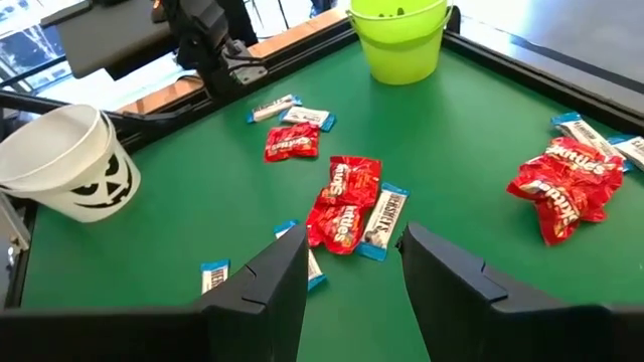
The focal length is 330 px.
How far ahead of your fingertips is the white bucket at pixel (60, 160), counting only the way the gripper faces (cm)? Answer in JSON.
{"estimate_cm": 27.4}
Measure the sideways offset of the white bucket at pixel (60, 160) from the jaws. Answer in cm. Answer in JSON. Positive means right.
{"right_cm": -33.1}
